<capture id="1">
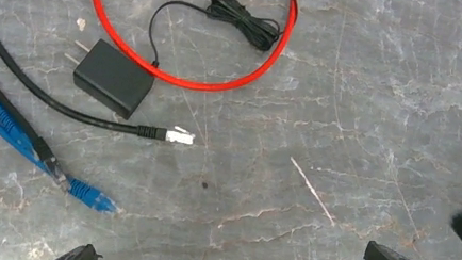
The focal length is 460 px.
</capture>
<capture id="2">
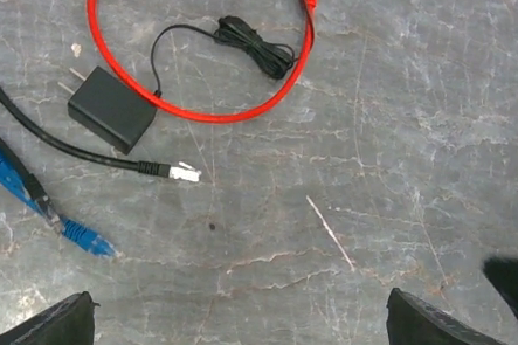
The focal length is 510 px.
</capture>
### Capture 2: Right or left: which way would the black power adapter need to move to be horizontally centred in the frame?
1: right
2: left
1

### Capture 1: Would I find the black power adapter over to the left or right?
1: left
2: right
1

